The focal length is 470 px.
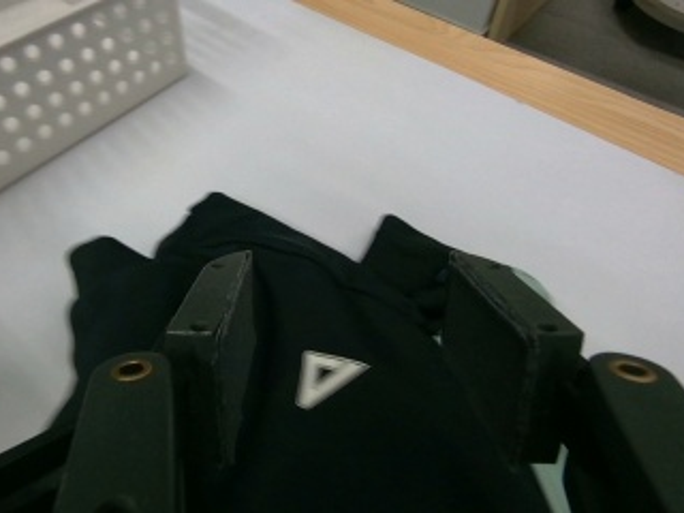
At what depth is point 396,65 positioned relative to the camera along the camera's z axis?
1.222 feet

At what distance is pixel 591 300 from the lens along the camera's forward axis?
261mm

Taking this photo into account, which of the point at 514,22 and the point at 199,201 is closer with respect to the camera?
the point at 199,201

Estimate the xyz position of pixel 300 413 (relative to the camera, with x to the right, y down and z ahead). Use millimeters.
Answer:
(-18, 66, 194)

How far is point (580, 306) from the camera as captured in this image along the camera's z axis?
25.8cm

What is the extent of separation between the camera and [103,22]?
0.27 metres

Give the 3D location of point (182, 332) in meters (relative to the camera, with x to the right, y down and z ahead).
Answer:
(-0.025, 0.012, 0.072)

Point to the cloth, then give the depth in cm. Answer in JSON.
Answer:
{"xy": [370, 458], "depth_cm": 18.7}

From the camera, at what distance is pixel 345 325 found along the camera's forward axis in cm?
22.6

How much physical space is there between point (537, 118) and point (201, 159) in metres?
0.24

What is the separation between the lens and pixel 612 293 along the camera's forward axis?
0.866 feet

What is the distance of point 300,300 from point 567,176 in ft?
0.66

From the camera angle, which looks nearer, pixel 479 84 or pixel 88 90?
pixel 88 90

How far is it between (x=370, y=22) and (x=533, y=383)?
0.44 meters

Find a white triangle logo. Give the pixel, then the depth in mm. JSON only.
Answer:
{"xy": [323, 377], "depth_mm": 205}

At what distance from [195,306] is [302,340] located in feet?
0.46

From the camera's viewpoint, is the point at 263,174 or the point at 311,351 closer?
the point at 311,351

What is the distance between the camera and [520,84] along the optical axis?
0.40 meters

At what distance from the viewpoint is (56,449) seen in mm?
61
